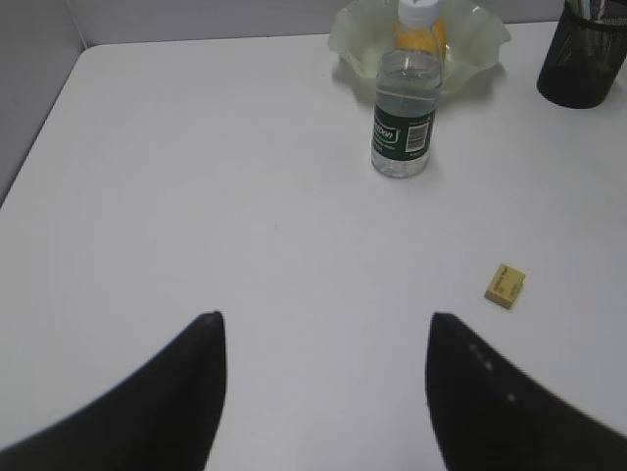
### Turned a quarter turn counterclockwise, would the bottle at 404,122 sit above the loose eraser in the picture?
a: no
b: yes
a

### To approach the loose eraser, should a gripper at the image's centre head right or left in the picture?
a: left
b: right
b

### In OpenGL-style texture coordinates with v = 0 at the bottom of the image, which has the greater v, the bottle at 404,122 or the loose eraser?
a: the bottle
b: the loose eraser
a

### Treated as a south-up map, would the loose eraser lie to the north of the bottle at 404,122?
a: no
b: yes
b

